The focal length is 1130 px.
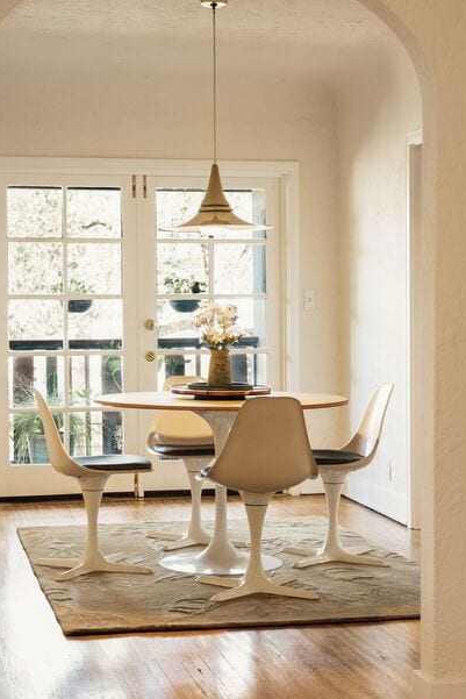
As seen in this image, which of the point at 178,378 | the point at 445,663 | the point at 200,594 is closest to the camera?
the point at 445,663

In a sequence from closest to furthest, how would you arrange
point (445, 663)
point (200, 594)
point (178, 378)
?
point (445, 663)
point (200, 594)
point (178, 378)

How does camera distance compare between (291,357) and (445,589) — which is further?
(291,357)

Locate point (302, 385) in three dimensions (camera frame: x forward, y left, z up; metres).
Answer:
(7.20, -0.44, -0.23)

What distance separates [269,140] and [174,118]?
616 millimetres

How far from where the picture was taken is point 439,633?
3.20m

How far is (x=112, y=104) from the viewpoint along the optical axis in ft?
22.9

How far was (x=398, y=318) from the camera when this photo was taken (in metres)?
6.23

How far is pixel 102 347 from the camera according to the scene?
7089mm

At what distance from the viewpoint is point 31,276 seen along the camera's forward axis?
698 centimetres

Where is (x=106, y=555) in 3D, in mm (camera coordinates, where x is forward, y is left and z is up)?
(5330, 599, -973)

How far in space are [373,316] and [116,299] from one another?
5.35 feet

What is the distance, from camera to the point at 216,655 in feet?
12.4

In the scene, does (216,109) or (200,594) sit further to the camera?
(216,109)

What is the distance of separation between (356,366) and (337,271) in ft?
2.22

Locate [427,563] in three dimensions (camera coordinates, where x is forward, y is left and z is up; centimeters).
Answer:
(326, -56, -62)

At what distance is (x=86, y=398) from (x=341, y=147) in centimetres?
226

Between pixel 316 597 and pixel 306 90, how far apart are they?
3778 millimetres

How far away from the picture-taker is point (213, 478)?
14.6 feet

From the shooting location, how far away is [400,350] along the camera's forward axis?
6.21m

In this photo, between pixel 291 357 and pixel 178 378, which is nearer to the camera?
pixel 178 378

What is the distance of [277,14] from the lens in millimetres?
5665

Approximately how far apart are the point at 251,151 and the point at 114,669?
4231 millimetres
